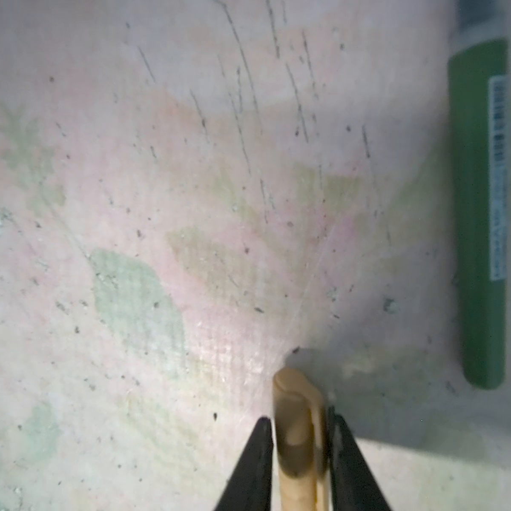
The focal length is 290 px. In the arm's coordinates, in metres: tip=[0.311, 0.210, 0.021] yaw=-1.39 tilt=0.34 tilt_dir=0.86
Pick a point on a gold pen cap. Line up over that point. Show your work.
Gold pen cap: at (296, 425)
Going straight down, the gripper lands at: (293, 432)
Error right in the image ≈ 0.002 m
Error up in the image ≈ 0.004 m
Image right, in the arm's axes = (cos(yaw), sin(yaw)) = (cos(-1.39), sin(-1.39)) = (0.180, -0.984)
Image up, in the arm's axes = (-sin(yaw), cos(yaw)) = (0.984, 0.180)
Move = error right * image right + error up * image up = 0.002 * (0.180, -0.984) + 0.004 * (0.984, 0.180) = (0.004, -0.001) m
New position = tip + move = (0.311, 0.210) + (0.004, -0.001) = (0.315, 0.209) m
Distance to move = sqrt(0.004^2 + (-0.001)^2) = 0.004 m
Lined up already (within 0.02 m)? 0.004 < 0.02, so yes
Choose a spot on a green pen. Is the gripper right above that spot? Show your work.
Green pen: at (482, 222)
Going straight down, the gripper lands at: (293, 432)
Error right in the image ≈ 0.047 m
Error up in the image ≈ 0.065 m
Image right, in the arm's axes = (cos(yaw), sin(yaw)) = (cos(-1.39), sin(-1.39)) = (0.180, -0.984)
Image up, in the arm's axes = (-sin(yaw), cos(yaw)) = (0.984, 0.180)
Move = error right * image right + error up * image up = 0.047 * (0.180, -0.984) + 0.065 * (0.984, 0.180) = (0.072, -0.035) m
New position = tip + move = (0.311, 0.210) + (0.072, -0.035) = (0.383, 0.175) m
Distance to move = sqrt(0.072^2 + (-0.035)^2) = 0.080 m
Lined up (within 0.02 m)? 0.080 >= 0.02, so no
